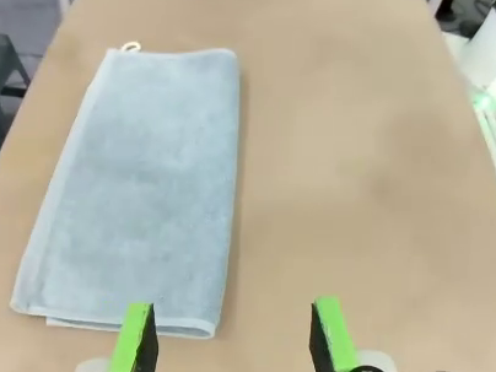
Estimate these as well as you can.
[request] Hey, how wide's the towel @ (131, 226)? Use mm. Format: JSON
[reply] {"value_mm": 187}
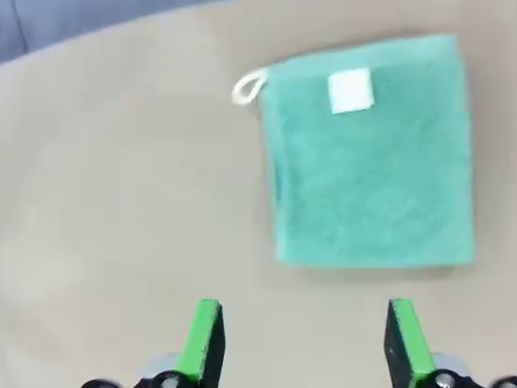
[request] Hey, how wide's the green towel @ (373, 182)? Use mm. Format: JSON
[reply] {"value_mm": 163}
